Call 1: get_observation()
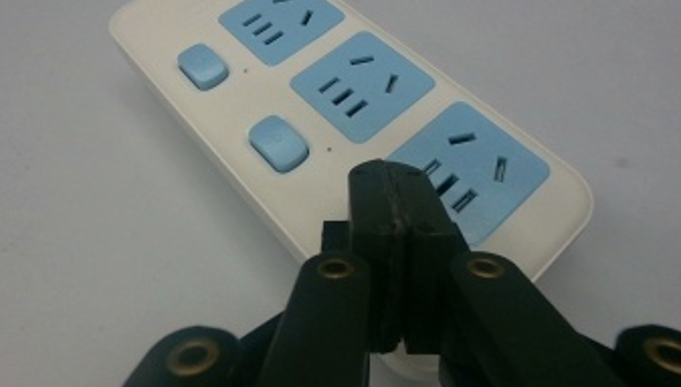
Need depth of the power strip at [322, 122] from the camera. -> approximately 13.0 cm
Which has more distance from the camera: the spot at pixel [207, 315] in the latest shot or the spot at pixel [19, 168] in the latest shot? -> the spot at pixel [19, 168] in the latest shot
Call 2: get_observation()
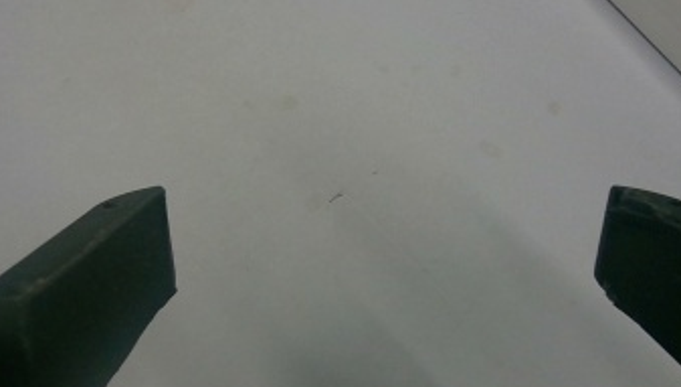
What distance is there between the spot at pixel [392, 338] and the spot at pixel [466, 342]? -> approximately 2.4 cm
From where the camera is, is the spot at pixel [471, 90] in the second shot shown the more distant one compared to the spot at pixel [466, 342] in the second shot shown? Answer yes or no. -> yes
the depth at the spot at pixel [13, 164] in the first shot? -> approximately 16.8 cm
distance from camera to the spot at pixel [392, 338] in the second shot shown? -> approximately 14.6 cm
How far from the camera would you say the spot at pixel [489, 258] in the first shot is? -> approximately 7.3 cm
